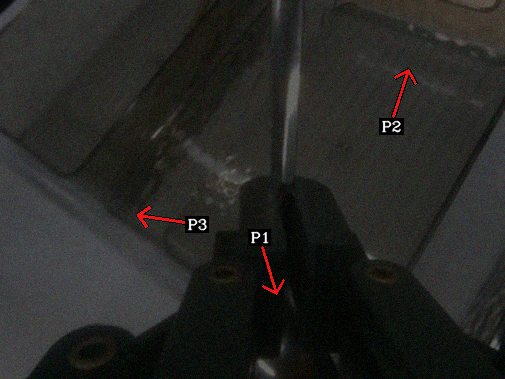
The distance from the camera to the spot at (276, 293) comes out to 2.9 inches.
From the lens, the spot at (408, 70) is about 11.9 inches away.
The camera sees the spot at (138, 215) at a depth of 11.8 inches.
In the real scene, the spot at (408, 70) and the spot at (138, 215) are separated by 9.1 inches, point to point.
